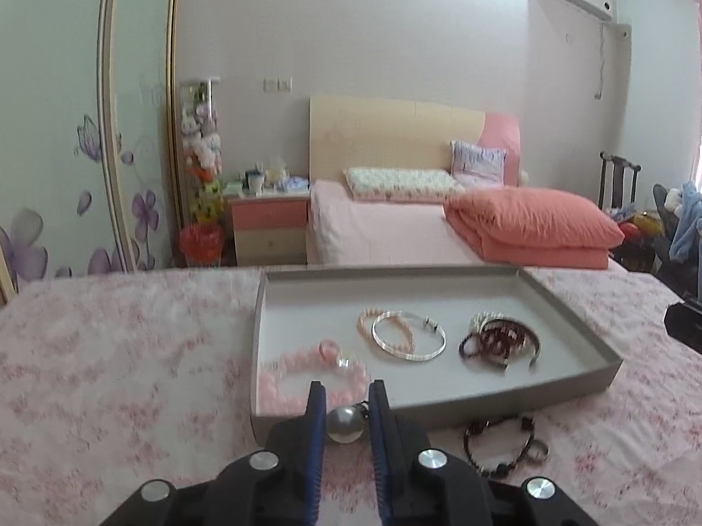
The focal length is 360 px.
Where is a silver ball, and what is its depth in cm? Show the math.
Location: (346, 423)
Edge pixels: (346, 405), (346, 444)
Apparent size = 444 - 405 = 39 px
True size: about 1.4 cm
Distance from the camera = focal length * true size / apparent size = 360 * 1.4 / 39 = 12.9 cm
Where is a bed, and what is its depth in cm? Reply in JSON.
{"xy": [88, 392], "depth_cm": 24.9}
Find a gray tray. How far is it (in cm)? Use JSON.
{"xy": [549, 322], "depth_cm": 36.5}
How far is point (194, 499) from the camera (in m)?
0.06
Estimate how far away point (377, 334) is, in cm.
34.6
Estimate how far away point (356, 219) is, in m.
1.60
